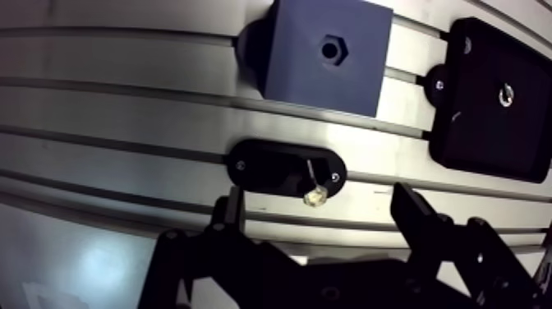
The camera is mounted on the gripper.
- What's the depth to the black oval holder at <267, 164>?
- 264 millimeters
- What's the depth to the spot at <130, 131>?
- 258 millimeters
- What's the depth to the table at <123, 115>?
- 254 millimeters
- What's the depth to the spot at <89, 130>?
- 255 millimeters
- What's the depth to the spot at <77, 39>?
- 231 millimeters
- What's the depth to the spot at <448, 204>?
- 298 millimeters
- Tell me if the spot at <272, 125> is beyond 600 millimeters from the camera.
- nope
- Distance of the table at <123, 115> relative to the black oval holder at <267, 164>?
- 132 millimeters
